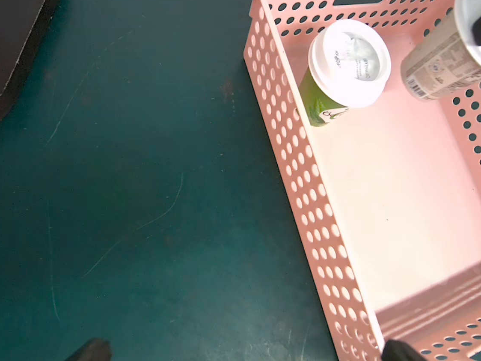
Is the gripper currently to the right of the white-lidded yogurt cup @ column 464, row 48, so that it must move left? no
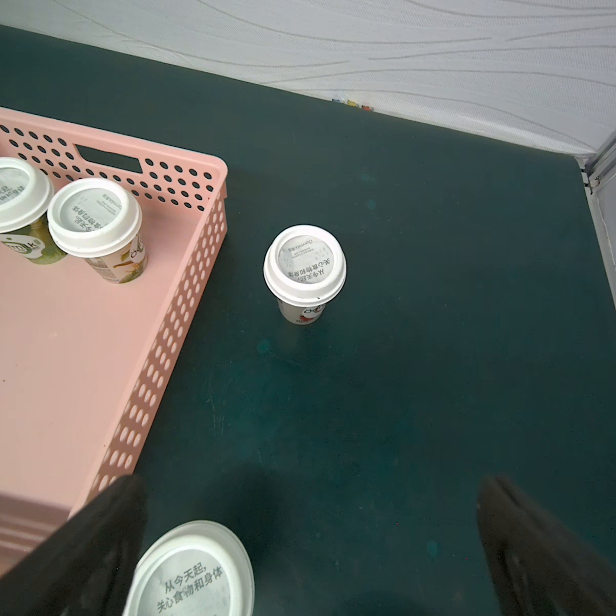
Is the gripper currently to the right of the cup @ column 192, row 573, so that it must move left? yes
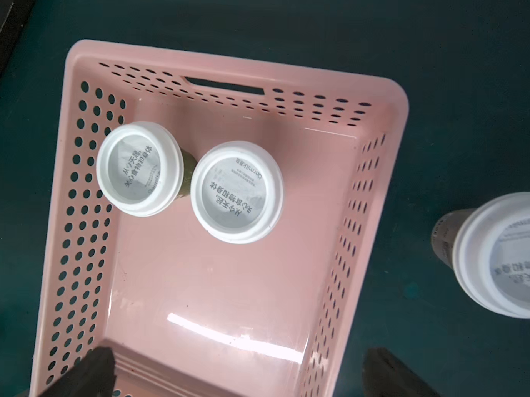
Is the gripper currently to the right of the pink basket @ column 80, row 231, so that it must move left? yes
